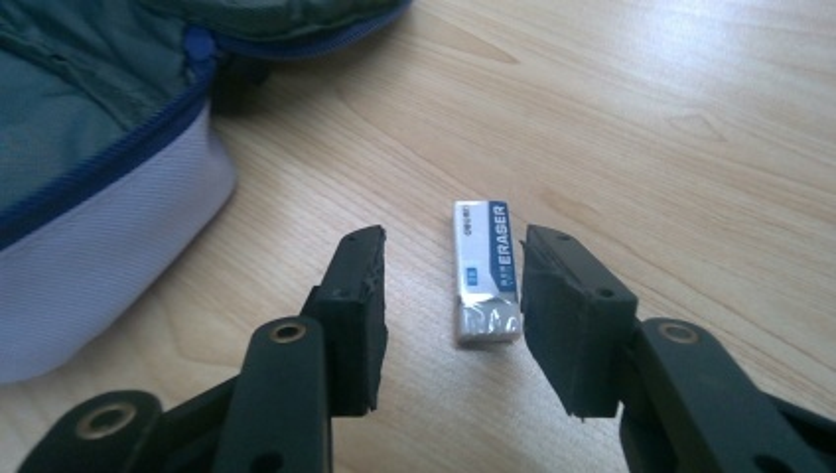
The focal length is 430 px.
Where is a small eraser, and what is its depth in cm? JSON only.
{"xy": [489, 318], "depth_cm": 12.2}
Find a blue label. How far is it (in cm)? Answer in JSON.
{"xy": [503, 272], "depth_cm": 12.7}
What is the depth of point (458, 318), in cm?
12.5
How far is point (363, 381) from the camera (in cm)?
7.6
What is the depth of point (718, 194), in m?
0.150
